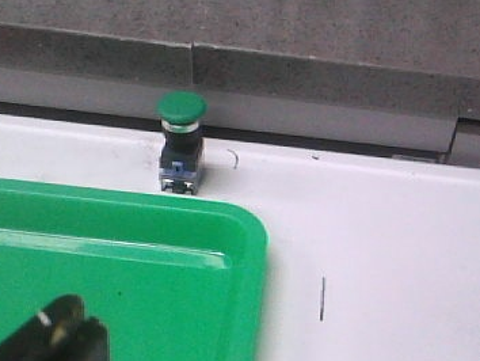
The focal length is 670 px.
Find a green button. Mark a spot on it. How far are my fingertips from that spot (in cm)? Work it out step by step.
Where the fingertips would meet: at (296, 338), depth ~ 11.7 cm
Green button: at (179, 109), depth ~ 49.9 cm
Ahead = object depth - fingertip depth = 49.9 - 11.7 = 38.2 cm
Right of the fingertips ~ -7.7 cm
Down from the fingertips ~ -6.6 cm
Distance = sqrt(ahead**2 + right**2 + down**2) = sqrt(38.2**2 + (-7.7)**2 + (-6.6)**2) = 39.5 cm
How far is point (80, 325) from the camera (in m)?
0.103
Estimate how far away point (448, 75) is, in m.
0.530
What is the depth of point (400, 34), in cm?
57.7
